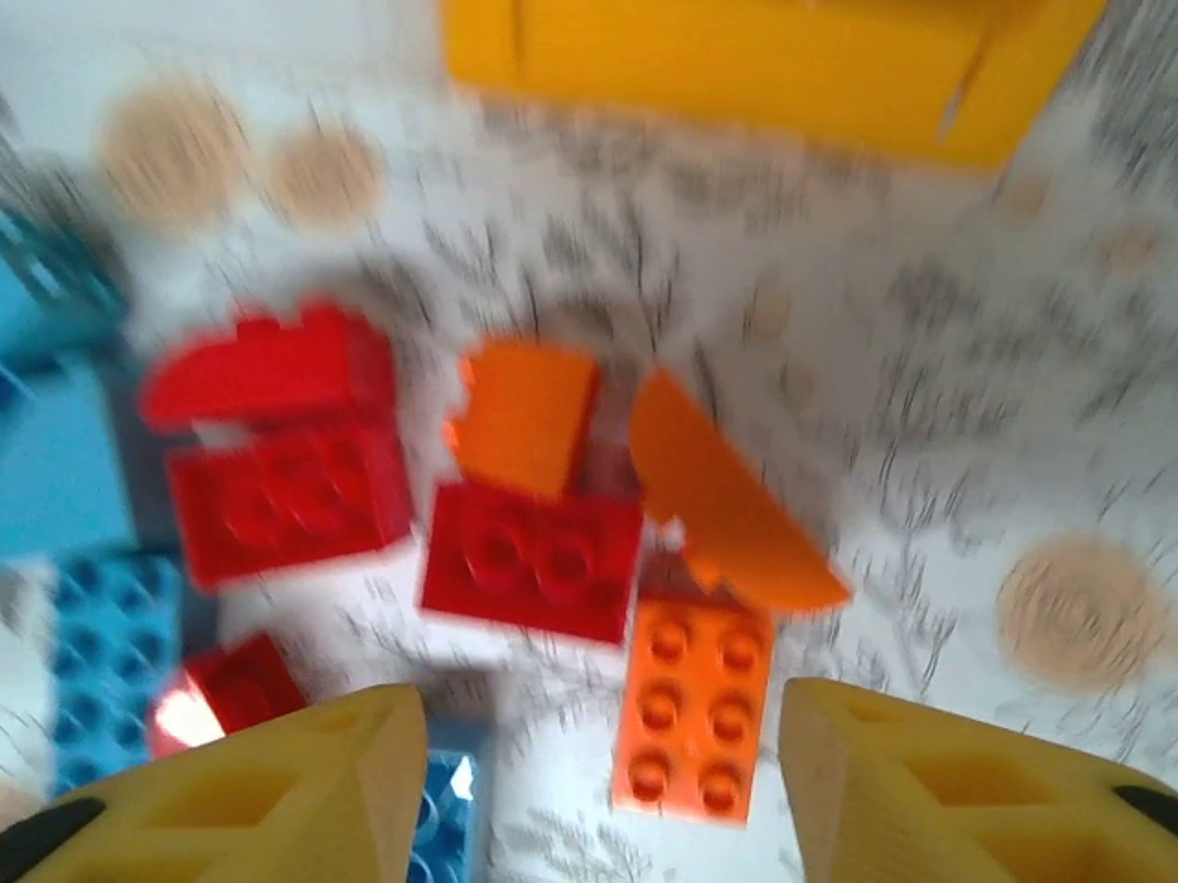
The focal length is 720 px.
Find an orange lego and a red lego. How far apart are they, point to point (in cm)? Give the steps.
Orange lego: at (746, 543), depth: about 15.0 cm
Red lego: at (518, 560), depth: about 16.4 cm
Gap in the image plane: about 4.9 cm
Depth gap = 16.4 - 15.0 = 1.4 cm
Distance = sqrt(gap in the image plane^2 + depth gap^2) = sqrt(4.9^2 + 1.4^2) = 5.1 cm
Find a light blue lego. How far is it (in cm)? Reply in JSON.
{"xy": [116, 661], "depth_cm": 16.8}
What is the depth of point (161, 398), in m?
0.157
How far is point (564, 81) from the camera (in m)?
0.149
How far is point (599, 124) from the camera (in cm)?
18.2
